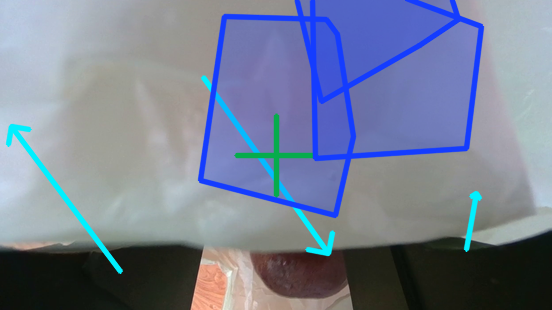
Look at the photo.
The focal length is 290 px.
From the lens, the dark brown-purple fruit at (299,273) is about 141 mm away.
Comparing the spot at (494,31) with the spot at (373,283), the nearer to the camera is the spot at (373,283).
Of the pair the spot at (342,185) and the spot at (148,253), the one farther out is the spot at (342,185).
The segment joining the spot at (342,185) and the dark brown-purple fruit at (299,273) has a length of 75 mm.
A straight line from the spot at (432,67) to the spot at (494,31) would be 42 mm long.
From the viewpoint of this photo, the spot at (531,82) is 188 mm away.
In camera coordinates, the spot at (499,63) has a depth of 185 mm.
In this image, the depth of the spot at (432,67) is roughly 186 mm.
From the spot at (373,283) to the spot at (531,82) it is 190 mm.
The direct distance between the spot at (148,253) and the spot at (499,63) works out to 227 mm.
